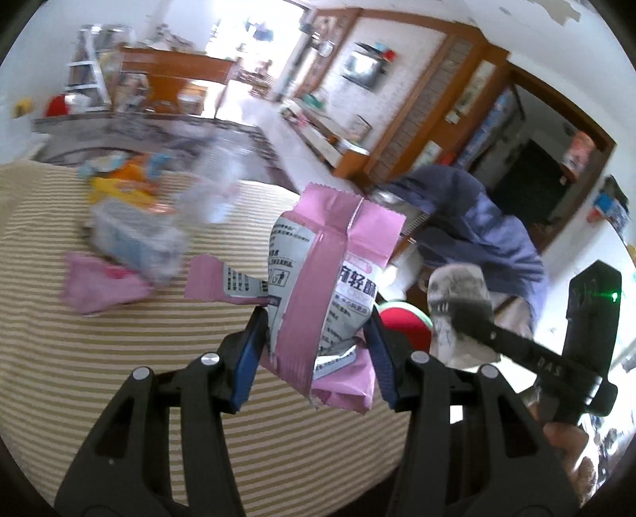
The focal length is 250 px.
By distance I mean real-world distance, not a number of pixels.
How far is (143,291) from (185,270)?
2.94 inches

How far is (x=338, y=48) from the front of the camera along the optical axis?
3.00 meters

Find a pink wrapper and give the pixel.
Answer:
(103, 290)

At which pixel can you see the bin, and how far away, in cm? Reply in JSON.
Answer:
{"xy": [402, 322], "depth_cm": 56.1}

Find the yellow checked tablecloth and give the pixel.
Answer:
[99, 358]

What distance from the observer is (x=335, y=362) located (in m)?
0.10

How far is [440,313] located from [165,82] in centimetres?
85.1

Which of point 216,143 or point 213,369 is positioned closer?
point 213,369

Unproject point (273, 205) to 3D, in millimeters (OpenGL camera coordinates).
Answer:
(-79, 81, -444)

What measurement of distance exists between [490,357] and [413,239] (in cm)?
62.4

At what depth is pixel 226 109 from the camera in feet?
9.42

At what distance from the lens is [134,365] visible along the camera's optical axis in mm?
166

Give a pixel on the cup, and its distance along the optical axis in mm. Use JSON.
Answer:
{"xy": [454, 283], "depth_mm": 169}

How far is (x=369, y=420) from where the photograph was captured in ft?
0.76

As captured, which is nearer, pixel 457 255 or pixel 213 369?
pixel 213 369

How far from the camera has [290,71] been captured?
3.98 meters

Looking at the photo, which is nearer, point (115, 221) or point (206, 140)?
point (115, 221)

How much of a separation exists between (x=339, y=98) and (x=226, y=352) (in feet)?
12.44

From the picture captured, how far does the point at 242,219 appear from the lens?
38.1 centimetres

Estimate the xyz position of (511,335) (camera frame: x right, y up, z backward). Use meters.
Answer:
(0.136, -0.059, -0.122)

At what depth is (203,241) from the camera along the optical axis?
31.3 cm

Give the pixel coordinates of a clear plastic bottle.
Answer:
(219, 187)
